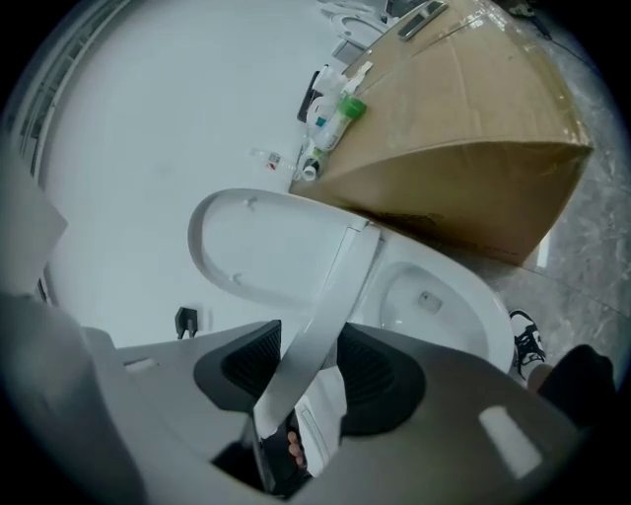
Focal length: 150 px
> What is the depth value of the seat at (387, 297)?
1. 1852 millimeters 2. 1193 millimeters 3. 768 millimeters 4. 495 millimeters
4
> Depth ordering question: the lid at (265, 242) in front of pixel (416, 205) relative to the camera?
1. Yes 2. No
2
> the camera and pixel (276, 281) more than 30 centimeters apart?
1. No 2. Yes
2
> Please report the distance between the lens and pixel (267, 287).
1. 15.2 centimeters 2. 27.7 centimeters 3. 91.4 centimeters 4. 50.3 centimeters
4
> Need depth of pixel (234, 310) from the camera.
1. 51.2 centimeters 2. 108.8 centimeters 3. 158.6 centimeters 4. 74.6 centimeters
4
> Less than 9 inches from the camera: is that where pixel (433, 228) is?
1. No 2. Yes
1
